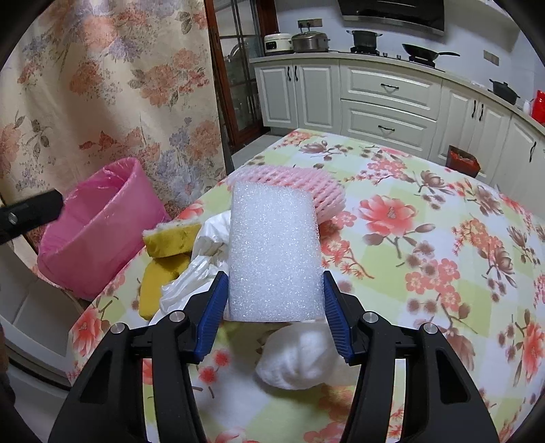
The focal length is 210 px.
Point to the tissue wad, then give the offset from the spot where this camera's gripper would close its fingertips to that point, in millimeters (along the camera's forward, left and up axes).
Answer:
(300, 361), offset (-34, -13, -37)

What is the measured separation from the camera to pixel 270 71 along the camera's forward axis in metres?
1.411

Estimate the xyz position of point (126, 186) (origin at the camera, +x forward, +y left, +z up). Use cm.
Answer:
(22.2, 19.3, 5.1)

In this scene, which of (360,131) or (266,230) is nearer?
(266,230)

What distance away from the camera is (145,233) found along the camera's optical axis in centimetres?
19.0

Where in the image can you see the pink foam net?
[307, 184]

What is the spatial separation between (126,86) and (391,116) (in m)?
1.516

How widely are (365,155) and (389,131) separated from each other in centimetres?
127.6

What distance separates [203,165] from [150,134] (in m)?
0.208

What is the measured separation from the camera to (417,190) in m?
0.250

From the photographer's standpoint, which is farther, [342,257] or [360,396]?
[342,257]

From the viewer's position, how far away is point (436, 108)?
0.915 m

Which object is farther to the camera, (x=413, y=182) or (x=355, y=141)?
(x=355, y=141)

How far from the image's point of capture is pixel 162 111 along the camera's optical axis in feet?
1.339

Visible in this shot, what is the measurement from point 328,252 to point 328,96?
5.106 ft

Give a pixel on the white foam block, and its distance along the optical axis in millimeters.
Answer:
[274,252], 107 millimeters

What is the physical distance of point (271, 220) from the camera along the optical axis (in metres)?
0.116

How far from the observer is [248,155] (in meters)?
1.707

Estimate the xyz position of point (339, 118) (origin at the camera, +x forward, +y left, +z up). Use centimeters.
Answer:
(142.6, -50.8, 82.6)

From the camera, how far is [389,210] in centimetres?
23.2
